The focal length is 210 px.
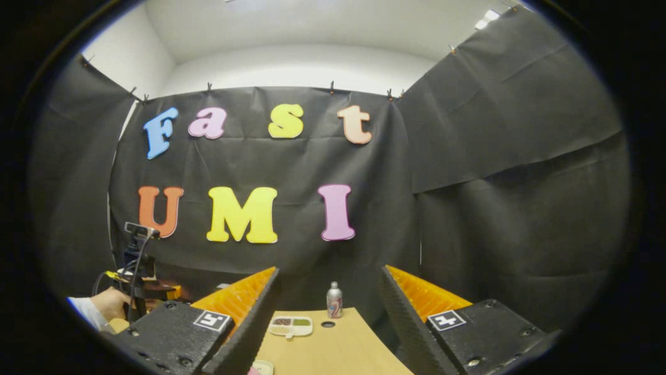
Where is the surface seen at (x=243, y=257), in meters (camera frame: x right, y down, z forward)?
(-0.413, 0.366, 0.818)

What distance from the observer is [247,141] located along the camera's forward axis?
0.954 metres

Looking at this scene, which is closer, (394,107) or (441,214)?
(441,214)

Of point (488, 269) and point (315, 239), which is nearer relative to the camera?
point (488, 269)

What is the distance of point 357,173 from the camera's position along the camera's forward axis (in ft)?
3.267

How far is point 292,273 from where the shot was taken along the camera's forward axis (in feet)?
2.758

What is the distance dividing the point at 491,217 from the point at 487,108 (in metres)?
0.463

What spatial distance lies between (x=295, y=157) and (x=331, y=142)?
0.207 meters

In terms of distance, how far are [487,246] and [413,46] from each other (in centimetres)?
261.2

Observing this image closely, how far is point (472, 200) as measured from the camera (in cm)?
63.7

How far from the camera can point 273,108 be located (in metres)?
1.026

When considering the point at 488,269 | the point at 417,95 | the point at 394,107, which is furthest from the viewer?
the point at 394,107

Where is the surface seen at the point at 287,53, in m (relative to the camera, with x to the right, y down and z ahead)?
(-0.464, -1.592, 1.636)

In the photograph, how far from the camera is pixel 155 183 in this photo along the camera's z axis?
2.389 feet

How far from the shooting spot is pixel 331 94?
1126 millimetres

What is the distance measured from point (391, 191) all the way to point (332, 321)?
0.751 metres

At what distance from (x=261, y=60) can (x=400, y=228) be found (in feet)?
6.741

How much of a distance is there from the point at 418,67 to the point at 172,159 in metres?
2.659

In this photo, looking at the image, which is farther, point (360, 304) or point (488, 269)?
point (360, 304)

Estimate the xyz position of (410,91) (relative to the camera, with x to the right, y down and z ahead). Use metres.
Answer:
(0.482, -0.673, 1.055)

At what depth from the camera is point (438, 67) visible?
780 millimetres

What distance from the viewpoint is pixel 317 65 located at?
1641 millimetres

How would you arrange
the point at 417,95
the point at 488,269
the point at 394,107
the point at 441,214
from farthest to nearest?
1. the point at 394,107
2. the point at 417,95
3. the point at 441,214
4. the point at 488,269
